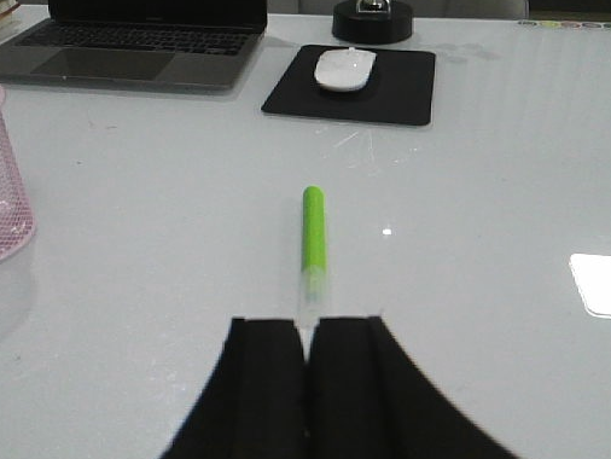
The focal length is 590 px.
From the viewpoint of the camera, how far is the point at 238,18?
30.38 inches

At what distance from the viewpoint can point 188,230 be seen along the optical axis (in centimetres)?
41.6

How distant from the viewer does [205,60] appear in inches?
26.23

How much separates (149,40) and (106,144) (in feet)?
0.84

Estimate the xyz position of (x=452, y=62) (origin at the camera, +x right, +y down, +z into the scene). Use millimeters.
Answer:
(171, -196, 692)

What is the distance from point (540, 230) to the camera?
0.42m

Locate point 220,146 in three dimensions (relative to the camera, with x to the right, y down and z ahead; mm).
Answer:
(-75, -73, 518)

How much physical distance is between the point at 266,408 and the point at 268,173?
0.40 metres

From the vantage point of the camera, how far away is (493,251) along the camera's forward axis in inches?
15.67

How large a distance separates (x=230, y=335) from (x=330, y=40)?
0.71 meters

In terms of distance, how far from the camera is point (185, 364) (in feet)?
1.05

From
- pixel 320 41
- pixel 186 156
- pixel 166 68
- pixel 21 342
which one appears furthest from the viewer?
pixel 320 41

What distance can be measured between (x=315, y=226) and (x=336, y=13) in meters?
0.46

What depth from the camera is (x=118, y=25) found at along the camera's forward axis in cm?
77.0

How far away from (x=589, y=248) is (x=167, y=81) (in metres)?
0.43

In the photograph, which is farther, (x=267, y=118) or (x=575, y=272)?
(x=267, y=118)

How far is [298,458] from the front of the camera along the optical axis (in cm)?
8.1

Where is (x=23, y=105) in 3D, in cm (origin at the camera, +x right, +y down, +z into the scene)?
(-28.0, -12.3, 58.5)

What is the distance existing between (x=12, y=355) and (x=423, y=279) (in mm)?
239

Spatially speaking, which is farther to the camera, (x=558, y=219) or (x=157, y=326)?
(x=558, y=219)

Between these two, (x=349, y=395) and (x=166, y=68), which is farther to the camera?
(x=166, y=68)

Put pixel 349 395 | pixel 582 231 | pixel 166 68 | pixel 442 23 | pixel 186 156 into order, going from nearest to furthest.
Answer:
pixel 349 395
pixel 582 231
pixel 186 156
pixel 166 68
pixel 442 23

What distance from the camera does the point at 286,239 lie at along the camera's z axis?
40.7cm
